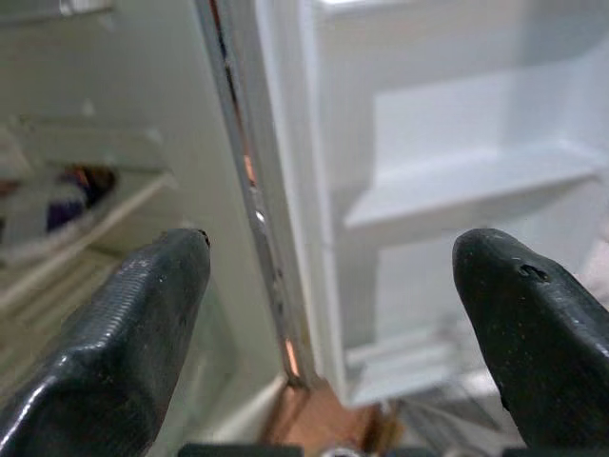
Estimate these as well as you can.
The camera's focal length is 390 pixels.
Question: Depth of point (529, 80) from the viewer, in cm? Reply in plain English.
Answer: In this image, the depth of point (529, 80) is roughly 42.2 centimeters.

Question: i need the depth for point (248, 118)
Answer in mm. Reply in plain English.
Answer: The depth of point (248, 118) is 399 millimeters.

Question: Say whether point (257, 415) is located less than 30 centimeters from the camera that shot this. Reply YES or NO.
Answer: NO

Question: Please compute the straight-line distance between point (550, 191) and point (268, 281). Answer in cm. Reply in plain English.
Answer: Between point (550, 191) and point (268, 281), the distance is 39.2 centimeters.

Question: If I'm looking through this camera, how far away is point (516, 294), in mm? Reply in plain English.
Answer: The range from the camera to point (516, 294) is 75 millimeters.

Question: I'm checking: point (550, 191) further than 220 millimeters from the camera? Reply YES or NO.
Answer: YES

